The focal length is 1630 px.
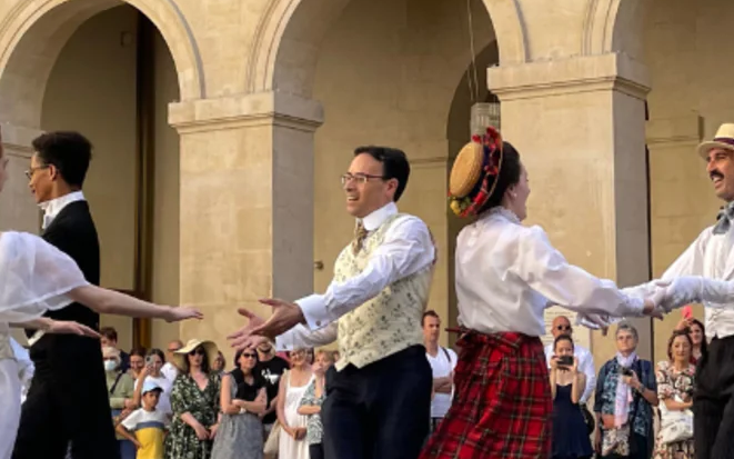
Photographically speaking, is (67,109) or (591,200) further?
(67,109)

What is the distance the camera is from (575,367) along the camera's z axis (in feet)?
39.5

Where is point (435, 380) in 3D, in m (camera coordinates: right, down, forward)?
(0.50, 1.09, 11.82)

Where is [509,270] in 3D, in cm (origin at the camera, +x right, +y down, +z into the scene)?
(52, 15, 590)

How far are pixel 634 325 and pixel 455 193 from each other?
816 cm

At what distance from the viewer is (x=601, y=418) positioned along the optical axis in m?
11.6

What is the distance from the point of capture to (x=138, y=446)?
14.0 metres

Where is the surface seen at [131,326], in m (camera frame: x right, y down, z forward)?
(-3.12, 1.28, 21.96)

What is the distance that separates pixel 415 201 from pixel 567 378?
8109 mm

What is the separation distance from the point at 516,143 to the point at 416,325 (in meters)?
8.45

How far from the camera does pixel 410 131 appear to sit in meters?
19.9

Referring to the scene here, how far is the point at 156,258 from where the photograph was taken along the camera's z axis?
22.5 m

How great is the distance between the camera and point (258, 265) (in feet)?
52.3

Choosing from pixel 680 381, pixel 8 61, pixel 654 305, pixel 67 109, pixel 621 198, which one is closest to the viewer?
pixel 654 305

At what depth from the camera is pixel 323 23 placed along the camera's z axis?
16268mm

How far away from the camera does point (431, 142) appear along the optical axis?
19679mm

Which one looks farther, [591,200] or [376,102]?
[376,102]

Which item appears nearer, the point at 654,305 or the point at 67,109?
the point at 654,305

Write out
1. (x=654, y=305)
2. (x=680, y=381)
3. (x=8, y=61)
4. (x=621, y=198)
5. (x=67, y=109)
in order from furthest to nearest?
(x=67, y=109) → (x=8, y=61) → (x=621, y=198) → (x=680, y=381) → (x=654, y=305)

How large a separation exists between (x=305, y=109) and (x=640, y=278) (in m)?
4.01

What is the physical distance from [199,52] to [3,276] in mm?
11525

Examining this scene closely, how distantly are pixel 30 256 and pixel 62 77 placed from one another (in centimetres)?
1732

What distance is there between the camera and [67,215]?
6594mm
